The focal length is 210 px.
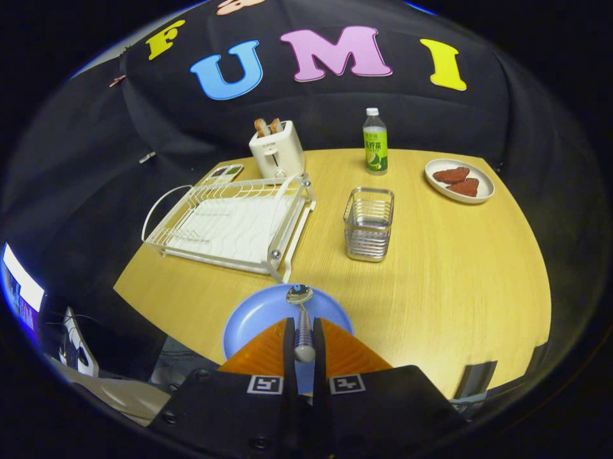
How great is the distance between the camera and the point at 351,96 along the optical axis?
22.83 inches

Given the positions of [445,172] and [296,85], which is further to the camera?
[296,85]

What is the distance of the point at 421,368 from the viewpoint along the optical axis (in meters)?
0.181

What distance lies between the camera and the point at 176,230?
0.538m

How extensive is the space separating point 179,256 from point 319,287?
36.8 cm

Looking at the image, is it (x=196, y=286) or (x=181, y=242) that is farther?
(x=181, y=242)

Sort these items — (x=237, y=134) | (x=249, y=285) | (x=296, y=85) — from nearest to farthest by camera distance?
(x=249, y=285) < (x=296, y=85) < (x=237, y=134)

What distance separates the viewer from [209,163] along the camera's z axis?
96.0 cm

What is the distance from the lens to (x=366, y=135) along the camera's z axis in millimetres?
453

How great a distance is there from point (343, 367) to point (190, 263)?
46.6 centimetres

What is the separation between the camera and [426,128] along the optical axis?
23.82 inches

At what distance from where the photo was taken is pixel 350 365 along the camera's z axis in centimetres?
7.6

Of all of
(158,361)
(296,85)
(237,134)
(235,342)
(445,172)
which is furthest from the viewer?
(158,361)

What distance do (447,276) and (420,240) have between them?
9.6 centimetres

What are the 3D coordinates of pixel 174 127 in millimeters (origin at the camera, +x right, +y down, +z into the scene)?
(-659, -598, 768)

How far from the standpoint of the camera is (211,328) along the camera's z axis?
0.992ft

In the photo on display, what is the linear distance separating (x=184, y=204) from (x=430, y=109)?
0.971 meters

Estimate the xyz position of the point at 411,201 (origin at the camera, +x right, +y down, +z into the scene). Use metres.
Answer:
(0.233, -0.073, 0.422)

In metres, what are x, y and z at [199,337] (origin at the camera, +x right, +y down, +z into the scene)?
(-0.193, 0.220, 0.291)

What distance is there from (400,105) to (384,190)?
0.539 m

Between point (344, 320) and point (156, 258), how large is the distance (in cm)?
54.4

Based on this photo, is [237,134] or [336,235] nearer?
[336,235]

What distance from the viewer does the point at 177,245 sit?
19.59 inches
